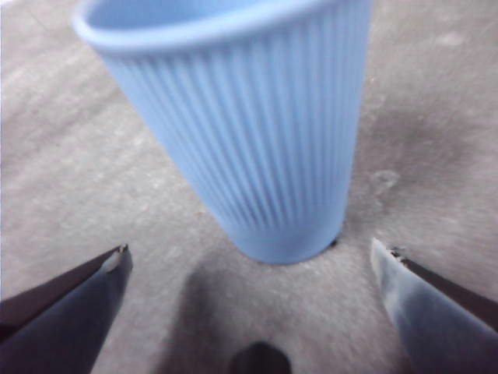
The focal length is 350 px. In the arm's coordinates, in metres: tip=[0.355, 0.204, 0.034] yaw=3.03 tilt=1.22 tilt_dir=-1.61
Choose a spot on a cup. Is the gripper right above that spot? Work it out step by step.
Cup: pixel (242, 132)
Going straight down, the gripper lands at: (254, 253)
Gap right in the image ~ 0.007 m (measured in the arm's xy plane; from this camera angle, the point appears left of the landing spot)
Gap up in the image ~ -0.008 m (measured in the arm's xy plane; from this camera angle, the point appears above the landing spot)
Image right, in the arm's axes = (cos(yaw), sin(yaw)) = (cos(3.03), sin(3.03)) = (-0.994, 0.111)
Image up, in the arm's axes = (-sin(yaw), cos(yaw)) = (-0.111, -0.994)
Move = gap right * image right + gap up * image up = 0.007 * (-0.994, 0.111) + (-0.008) * (-0.111, -0.994) = (-0.006, 0.009) m
Goal = tip + move = (0.355, 0.204) + (-0.006, 0.009) = (0.349, 0.213) m
Length of the move = sqrt((-0.006)**2 + 0.009**2) = 0.011 m
Lined up (within 0.02 m)? 0.011 < 0.02, so yes
